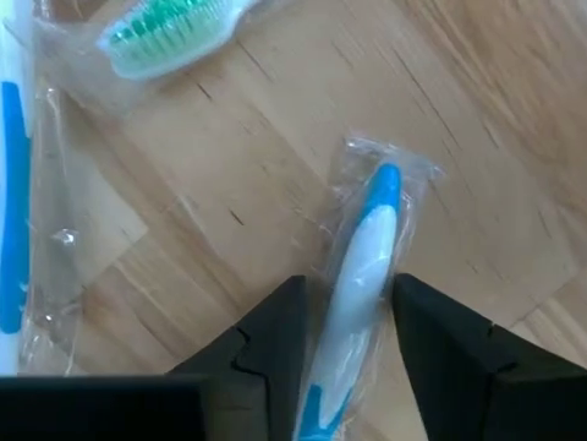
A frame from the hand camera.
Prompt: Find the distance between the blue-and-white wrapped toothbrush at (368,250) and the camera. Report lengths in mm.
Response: 98 mm

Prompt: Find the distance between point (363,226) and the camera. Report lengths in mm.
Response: 97 mm

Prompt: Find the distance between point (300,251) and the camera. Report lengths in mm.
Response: 104 mm

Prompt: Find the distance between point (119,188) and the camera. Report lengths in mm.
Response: 105 mm

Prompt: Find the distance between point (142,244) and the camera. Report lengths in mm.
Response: 106 mm

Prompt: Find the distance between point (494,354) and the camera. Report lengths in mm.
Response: 61 mm

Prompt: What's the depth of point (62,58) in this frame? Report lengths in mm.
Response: 100 mm

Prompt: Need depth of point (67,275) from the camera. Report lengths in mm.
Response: 108 mm

